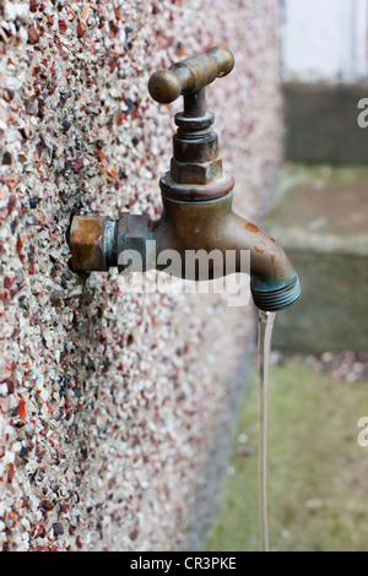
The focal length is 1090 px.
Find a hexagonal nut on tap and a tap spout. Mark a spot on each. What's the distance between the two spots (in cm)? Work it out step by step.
Hexagonal nut on tap: pixel (91, 243), depth ≈ 60.3 cm
Tap spout: pixel (223, 243), depth ≈ 60.3 cm
Gap across the image ≈ 7.3 cm
Depth gap = 60.3 - 60.3 = 0.0 cm
Total distance = √(gap across the image² + depth gap²) = √(7.3² + 0.0²) = 7.3 cm
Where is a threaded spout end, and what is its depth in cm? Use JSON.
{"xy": [277, 297], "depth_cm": 61.5}
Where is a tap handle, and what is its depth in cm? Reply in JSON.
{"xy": [190, 75], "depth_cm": 55.1}
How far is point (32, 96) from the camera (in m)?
0.554
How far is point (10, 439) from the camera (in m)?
0.549
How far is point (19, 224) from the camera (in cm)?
54.9
